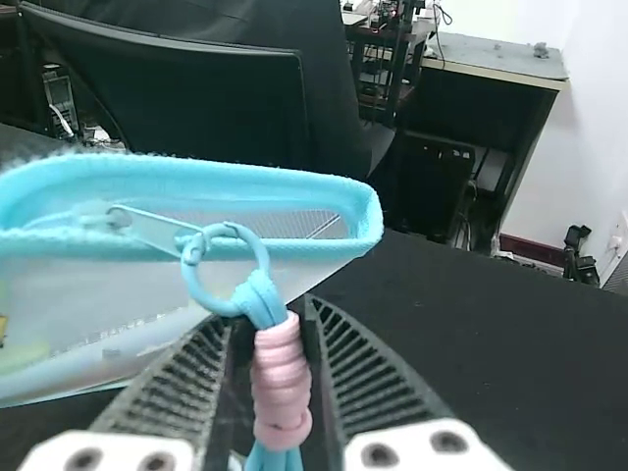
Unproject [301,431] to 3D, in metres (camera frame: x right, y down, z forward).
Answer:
(-0.002, 0.056, 0.125)

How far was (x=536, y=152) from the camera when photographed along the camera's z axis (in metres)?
1.457

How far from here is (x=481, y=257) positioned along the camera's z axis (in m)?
0.412

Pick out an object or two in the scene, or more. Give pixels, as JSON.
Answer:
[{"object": "zipper pull ring", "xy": [224, 265]}, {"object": "zipper slider", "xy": [103, 218]}, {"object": "dark chair", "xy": [197, 88]}, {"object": "pink beaded cord", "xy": [275, 378]}]

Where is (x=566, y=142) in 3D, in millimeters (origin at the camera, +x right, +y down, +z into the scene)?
(803, -274, 1382)

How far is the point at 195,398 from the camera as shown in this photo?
0.287 feet

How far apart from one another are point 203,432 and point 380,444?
0.031 m

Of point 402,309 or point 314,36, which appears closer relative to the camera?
point 402,309

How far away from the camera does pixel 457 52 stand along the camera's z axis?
1.300 meters

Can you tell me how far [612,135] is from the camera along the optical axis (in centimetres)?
128.4

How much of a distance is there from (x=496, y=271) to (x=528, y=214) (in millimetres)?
1289

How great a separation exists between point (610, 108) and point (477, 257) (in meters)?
1.171

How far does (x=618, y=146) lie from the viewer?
1.277 m

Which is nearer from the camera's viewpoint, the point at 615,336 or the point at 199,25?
the point at 615,336

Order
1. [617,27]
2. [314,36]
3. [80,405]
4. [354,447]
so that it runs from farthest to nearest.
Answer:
[617,27], [314,36], [80,405], [354,447]

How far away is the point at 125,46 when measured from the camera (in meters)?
0.533

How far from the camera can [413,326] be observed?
13.39 inches

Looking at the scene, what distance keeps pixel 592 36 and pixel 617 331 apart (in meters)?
1.242
